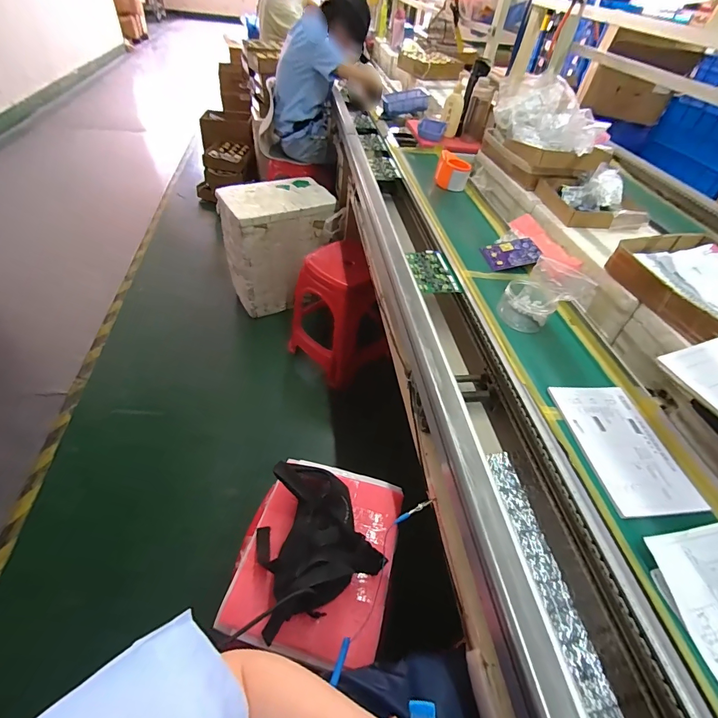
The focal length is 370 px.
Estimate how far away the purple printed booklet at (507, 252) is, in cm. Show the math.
Endpoints: (485, 260), (538, 249)
Physical size ≈ 13.0 cm
Size in pixels = √((538 - 485)² + (260 - 249)²) = 54 px
Depth = focal length × physical size / size in pixels = 370 × 13.0 / 54 = 89.1 cm
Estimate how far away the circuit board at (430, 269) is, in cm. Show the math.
Endpoints: (406, 254), (460, 291)
Physical size ≈ 14.8 cm
Size in pixels = √((460 - 406)² + (291 - 254)²) = 65 px
Depth = focal length × physical size / size in pixels = 370 × 14.8 / 65 = 84.2 cm
